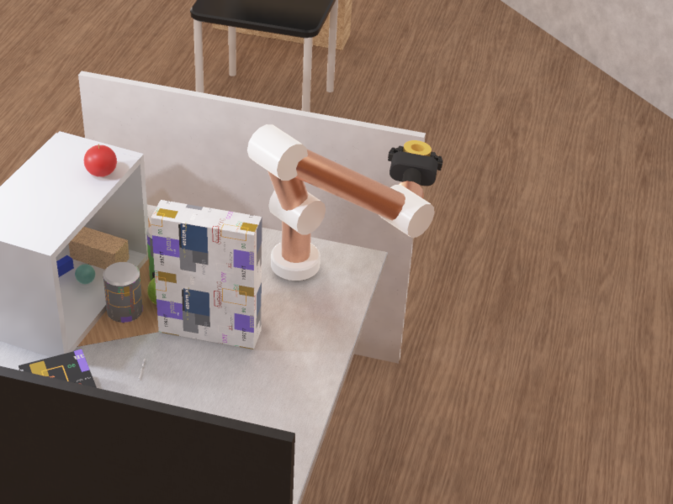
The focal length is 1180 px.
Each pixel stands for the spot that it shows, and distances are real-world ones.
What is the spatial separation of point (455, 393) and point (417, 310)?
34.6 centimetres

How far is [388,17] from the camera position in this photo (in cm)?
489.6

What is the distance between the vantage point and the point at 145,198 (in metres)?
2.517

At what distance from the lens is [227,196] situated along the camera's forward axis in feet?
10.222

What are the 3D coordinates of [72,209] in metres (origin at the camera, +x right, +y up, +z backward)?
(-0.512, 0.082, -2.297)

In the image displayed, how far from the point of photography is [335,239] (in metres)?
3.113

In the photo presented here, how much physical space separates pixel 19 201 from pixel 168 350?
41.9 centimetres

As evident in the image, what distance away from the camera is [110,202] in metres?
2.548

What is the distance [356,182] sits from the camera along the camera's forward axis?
243.8 centimetres

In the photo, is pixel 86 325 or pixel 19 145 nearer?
pixel 86 325

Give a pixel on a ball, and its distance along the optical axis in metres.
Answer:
(85, 274), 2.492 metres

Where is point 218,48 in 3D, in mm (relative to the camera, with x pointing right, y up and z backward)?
(-463, 799, -4636)

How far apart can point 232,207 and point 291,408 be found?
3.147ft

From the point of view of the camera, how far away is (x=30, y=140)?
409.2cm

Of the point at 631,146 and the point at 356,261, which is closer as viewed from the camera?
the point at 356,261

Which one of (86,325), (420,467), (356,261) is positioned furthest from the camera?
(420,467)

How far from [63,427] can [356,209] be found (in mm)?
1225

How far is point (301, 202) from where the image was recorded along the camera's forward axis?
2468 mm
